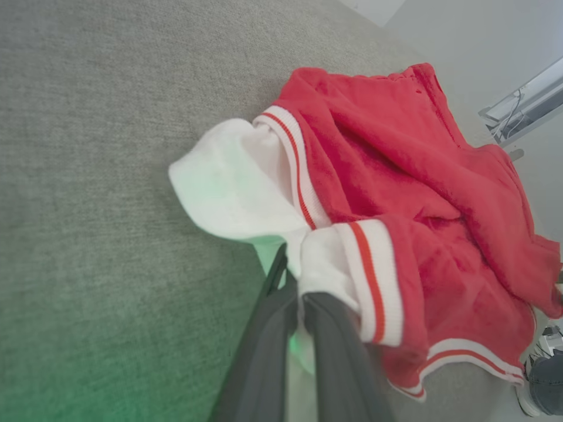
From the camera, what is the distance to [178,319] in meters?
0.095

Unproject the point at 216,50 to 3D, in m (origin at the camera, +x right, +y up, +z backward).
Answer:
(-0.034, 0.084, -0.151)

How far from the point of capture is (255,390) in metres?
0.054

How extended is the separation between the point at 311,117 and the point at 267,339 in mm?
104

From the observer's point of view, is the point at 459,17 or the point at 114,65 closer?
the point at 114,65

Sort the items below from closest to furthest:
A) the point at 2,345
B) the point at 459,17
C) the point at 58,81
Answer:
the point at 2,345 < the point at 58,81 < the point at 459,17

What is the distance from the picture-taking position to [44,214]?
0.281 feet

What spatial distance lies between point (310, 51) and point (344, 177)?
0.116 m

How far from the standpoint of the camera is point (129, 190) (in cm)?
10.0

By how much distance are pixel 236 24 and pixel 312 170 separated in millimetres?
112

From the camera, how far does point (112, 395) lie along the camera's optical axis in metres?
0.080

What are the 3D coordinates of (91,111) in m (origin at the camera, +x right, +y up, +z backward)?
(-0.067, 0.035, -0.104)

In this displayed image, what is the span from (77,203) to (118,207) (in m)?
0.011

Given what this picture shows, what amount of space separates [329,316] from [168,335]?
54 millimetres

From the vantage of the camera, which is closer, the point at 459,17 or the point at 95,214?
the point at 95,214

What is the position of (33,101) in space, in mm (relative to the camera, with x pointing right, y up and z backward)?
(-81, 36, -96)

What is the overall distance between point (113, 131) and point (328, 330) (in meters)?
0.098

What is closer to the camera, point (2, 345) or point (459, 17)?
point (2, 345)

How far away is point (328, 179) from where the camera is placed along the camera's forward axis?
0.128m

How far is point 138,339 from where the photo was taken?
0.088 m

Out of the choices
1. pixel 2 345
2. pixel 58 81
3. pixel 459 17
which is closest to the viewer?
pixel 2 345

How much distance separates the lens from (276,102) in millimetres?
130

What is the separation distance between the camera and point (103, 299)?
0.285 ft
